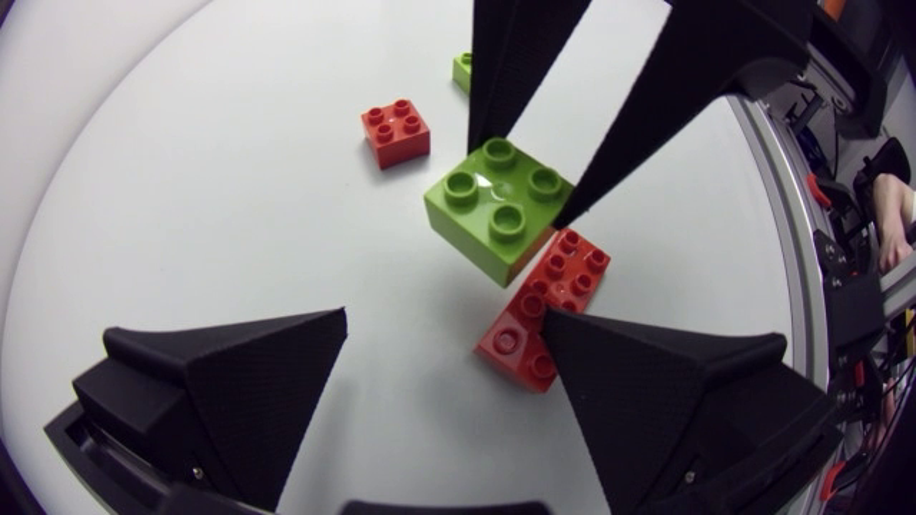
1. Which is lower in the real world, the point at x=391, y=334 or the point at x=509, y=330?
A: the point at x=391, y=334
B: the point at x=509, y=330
A
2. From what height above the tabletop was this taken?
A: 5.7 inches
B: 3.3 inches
A
